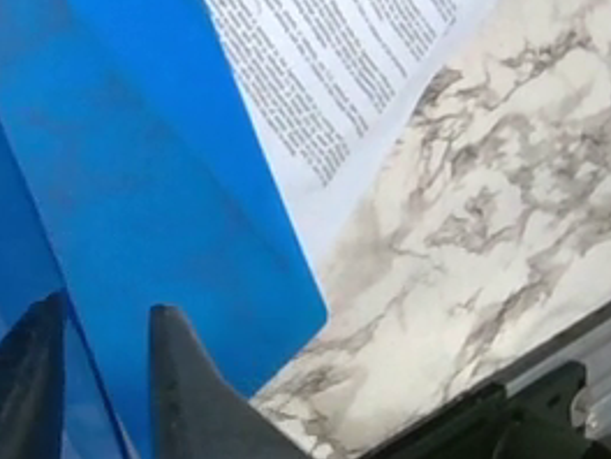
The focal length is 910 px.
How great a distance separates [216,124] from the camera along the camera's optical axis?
0.421m

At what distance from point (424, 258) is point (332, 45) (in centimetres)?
15.7

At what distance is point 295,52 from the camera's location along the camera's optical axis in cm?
45.1

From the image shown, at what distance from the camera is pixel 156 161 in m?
0.400

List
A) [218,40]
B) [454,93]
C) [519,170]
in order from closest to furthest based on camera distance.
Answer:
[218,40], [454,93], [519,170]

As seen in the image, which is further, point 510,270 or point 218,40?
point 510,270

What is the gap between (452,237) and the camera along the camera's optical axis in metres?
0.579

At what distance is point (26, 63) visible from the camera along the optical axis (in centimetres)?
34.5

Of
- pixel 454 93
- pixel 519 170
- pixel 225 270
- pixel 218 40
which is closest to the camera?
pixel 218 40

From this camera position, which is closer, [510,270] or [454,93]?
[454,93]

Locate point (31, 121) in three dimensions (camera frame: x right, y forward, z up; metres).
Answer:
(-0.110, 0.351, 0.043)

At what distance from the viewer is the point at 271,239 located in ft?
1.516

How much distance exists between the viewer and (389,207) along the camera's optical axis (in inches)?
20.87

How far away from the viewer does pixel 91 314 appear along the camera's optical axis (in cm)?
39.0

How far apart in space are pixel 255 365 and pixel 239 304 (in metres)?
0.037

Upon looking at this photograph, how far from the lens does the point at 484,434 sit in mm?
633

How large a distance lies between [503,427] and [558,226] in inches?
5.68

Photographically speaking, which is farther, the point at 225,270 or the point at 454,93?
the point at 454,93

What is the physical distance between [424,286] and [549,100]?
0.522 ft

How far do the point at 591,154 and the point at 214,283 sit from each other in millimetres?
352

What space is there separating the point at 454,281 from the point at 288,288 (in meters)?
0.151

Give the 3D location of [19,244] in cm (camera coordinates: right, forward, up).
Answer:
(-11.5, 35.3, -0.6)

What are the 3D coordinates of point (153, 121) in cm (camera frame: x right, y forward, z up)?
(-6.7, 39.5, 4.7)
